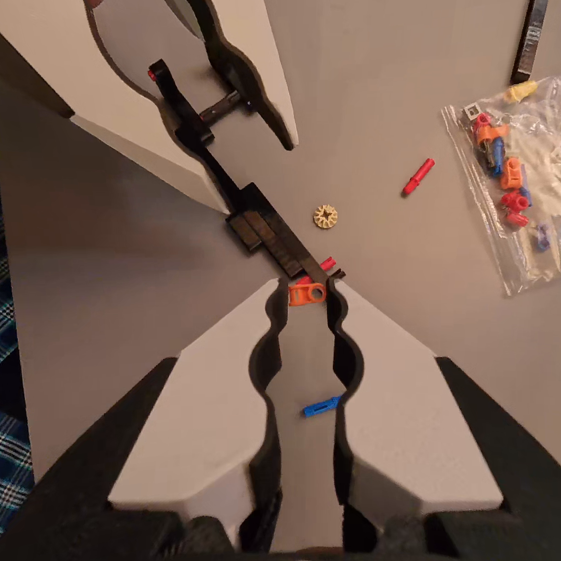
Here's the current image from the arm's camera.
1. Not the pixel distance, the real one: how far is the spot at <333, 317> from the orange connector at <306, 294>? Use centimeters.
6.2 cm
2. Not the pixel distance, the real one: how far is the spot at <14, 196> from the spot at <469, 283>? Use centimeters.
24.8 cm
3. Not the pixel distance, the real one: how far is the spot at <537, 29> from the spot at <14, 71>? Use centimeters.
25.6 cm
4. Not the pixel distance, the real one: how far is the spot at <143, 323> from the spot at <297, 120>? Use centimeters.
13.9 cm
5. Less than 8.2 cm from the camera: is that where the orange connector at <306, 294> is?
No
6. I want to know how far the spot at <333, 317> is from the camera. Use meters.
0.127 m
